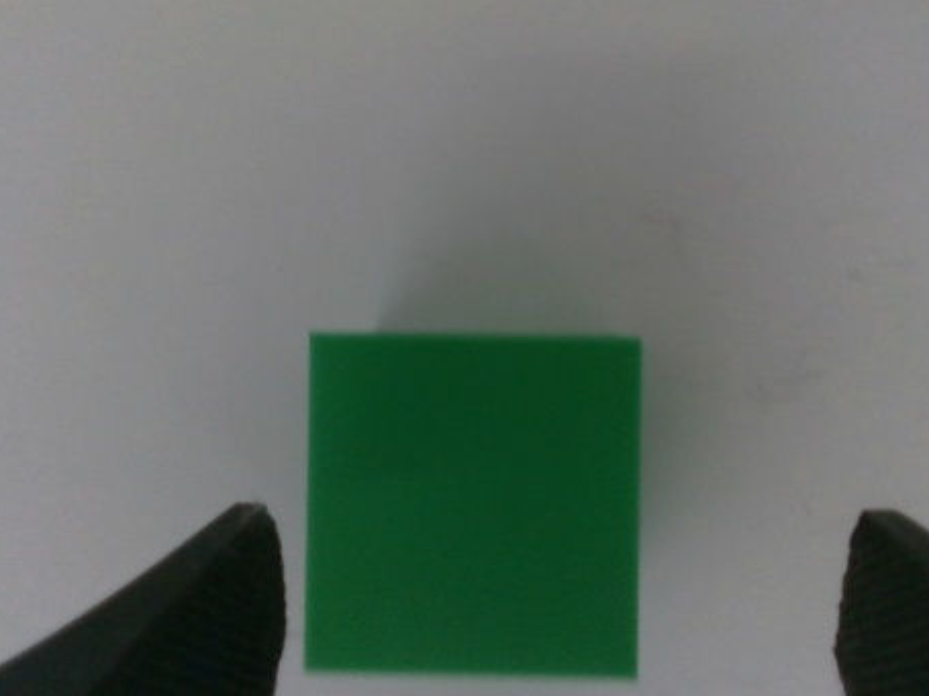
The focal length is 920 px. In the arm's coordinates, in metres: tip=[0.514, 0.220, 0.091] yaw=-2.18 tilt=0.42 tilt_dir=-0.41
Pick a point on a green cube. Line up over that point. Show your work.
Green cube: at (474, 501)
Spot straight below the gripper: (569, 539)
Error right in the image ≈ -0.015 m
Error up in the image ≈ 0.006 m
Image right, in the arm's axes = (cos(yaw), sin(yaw)) = (cos(-2.18), sin(-2.18)) = (-0.572, -0.820)
Image up, in the arm's axes = (-sin(yaw), cos(yaw)) = (0.820, -0.572)
Move = error right · image right + error up · image up = -0.015 · (-0.572, -0.820) + 0.006 · (0.820, -0.572) = (0.013, 0.009) m
Goal = tip + move = (0.514, 0.220) + (0.013, 0.009) = (0.527, 0.229) m
Length of the move = √(0.013² + 0.009²) = 0.016 m
Already lined up (within 0.02 m)? 0.016 < 0.02, so yes
